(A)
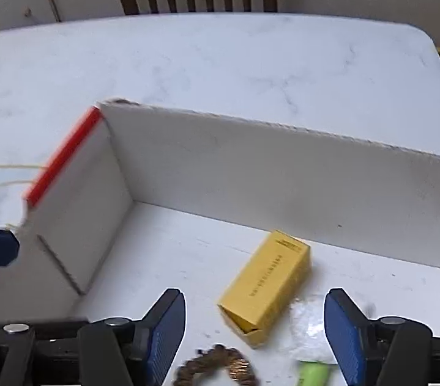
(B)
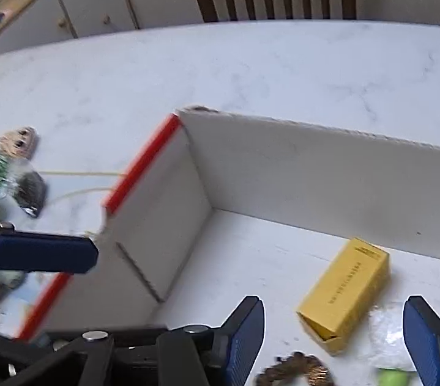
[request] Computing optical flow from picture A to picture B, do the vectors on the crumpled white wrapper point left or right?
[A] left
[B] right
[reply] B
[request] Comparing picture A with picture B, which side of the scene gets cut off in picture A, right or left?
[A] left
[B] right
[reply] A
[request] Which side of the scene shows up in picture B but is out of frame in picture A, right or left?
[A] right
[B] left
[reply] B
